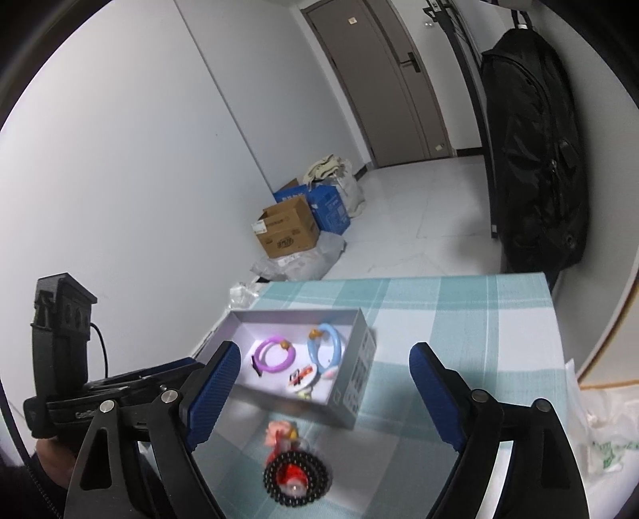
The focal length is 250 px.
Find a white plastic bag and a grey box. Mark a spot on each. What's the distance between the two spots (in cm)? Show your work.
White plastic bag: at (309, 265), depth ≈ 111.3 cm
Grey box: at (336, 401), depth ≈ 16.6 cm
Difference in the image plane ≈ 16.4 cm
Depth difference = 111.3 − 16.6 = 94.7 cm
Total distance = √(difference in the image plane² + depth difference²) = √(16.4² + 94.7²) = 96.1 cm
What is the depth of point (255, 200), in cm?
124.4
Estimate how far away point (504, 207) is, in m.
0.349
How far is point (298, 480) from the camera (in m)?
0.150
